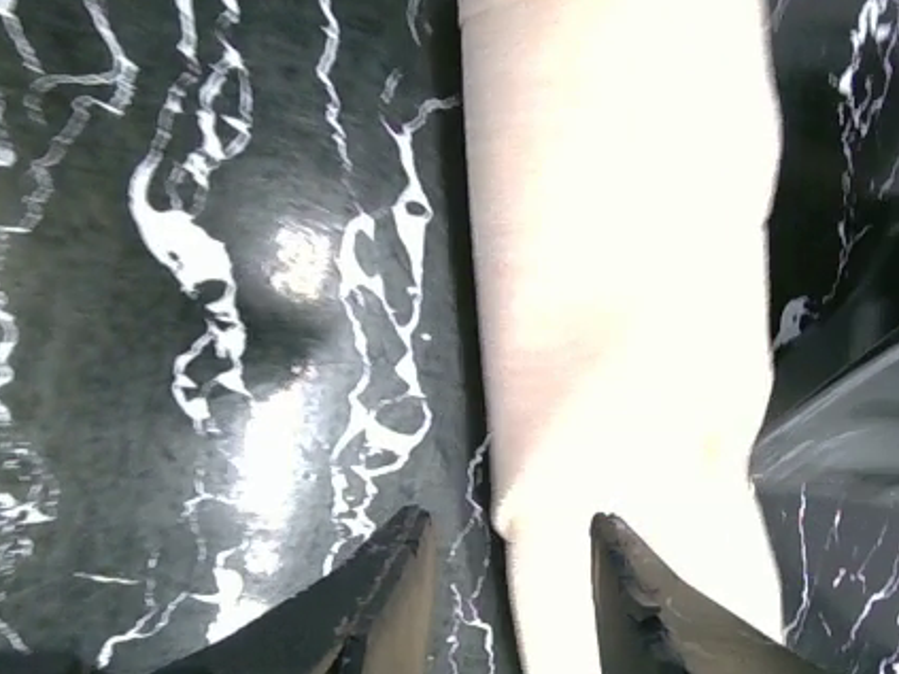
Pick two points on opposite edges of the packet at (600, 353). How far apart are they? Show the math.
Actual span ≈ 8.6 cm
Endpoints: (481, 361), (767, 343)
Span in pixels = √((767 - 481)² + (361 - 343)²) = 287 px
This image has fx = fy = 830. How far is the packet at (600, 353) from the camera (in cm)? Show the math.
Depth = focal length × actual span / span in pixels = 830 × 8.6 / 287 = 24.9 cm
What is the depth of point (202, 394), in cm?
22.8
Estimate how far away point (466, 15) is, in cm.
22.2
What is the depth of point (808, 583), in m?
0.358
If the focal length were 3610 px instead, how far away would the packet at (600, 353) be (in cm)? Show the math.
Depth = focal length × actual span / span in pixels = 3610 × 8.6 / 287 = 108.2 cm
